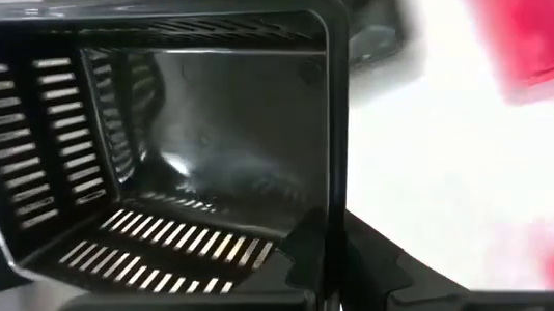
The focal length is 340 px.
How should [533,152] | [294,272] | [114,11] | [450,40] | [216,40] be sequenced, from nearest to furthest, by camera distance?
[294,272] → [114,11] → [216,40] → [533,152] → [450,40]

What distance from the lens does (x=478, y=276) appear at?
0.882ft

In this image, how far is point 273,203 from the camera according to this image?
0.173 metres

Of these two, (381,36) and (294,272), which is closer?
(294,272)

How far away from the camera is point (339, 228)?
0.088m

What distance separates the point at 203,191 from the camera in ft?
0.619

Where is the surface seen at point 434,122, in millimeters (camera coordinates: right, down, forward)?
(139, -29, 288)

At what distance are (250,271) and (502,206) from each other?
22.2cm

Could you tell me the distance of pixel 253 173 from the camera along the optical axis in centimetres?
17.3

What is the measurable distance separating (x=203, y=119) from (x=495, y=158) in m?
0.235

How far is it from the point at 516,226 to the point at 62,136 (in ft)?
1.056

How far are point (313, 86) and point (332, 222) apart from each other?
0.253 ft

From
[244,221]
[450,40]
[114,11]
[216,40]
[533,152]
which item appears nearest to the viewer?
[114,11]

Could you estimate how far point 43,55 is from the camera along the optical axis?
17.6 cm

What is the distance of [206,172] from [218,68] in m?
0.056

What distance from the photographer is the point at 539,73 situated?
0.815 feet

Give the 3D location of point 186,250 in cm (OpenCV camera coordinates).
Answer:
(-4.6, 4.9, 17.4)

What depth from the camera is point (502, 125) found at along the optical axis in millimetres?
261

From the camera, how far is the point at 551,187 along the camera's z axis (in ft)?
0.801

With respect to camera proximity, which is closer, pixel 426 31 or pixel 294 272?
pixel 294 272

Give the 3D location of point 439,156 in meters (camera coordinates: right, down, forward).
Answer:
(0.143, 0.001, 0.286)

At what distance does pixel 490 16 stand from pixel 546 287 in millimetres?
223

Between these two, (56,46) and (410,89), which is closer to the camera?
(56,46)
